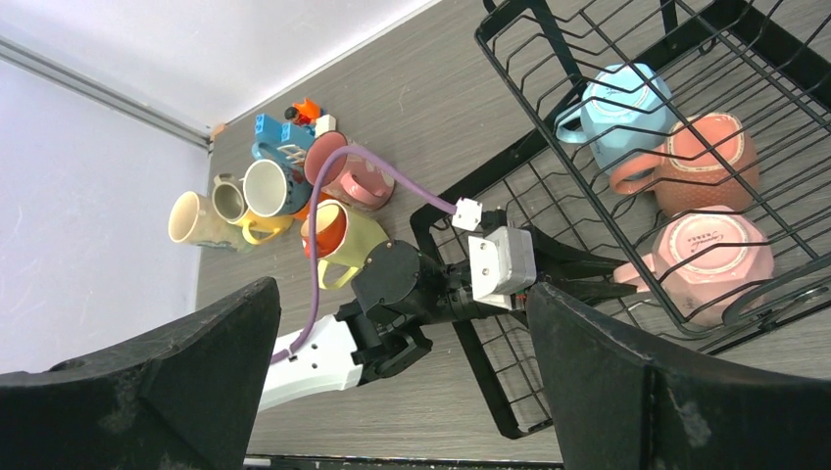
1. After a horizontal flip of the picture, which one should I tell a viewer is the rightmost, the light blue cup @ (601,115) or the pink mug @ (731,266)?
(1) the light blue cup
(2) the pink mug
1
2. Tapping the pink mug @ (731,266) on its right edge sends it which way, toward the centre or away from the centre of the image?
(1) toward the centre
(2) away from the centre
1
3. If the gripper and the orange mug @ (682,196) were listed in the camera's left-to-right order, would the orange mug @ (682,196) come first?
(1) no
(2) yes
1
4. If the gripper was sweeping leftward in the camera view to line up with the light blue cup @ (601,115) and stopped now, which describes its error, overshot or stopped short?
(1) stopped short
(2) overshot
2
